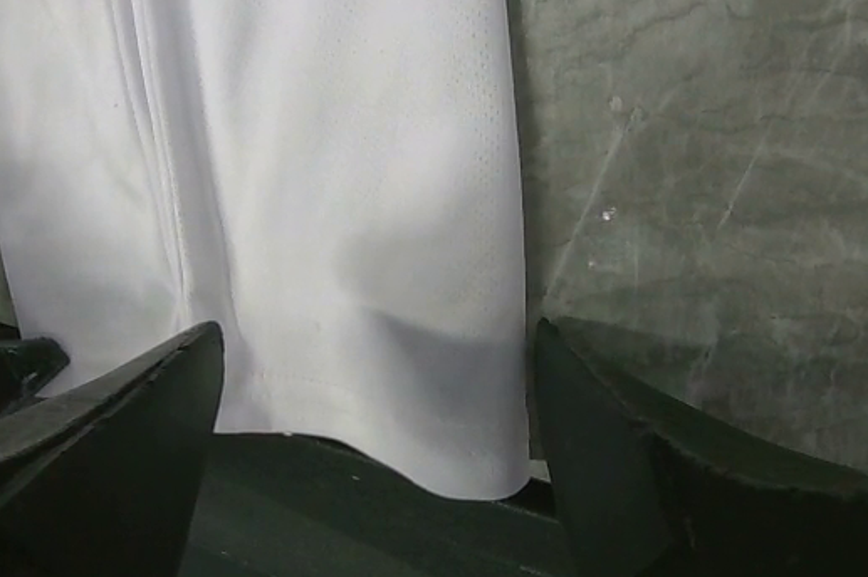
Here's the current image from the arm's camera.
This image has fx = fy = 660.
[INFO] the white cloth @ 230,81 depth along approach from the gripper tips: 2.8 in
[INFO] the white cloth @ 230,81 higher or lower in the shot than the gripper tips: Higher
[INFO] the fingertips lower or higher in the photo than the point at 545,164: Lower
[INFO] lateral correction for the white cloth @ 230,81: Left
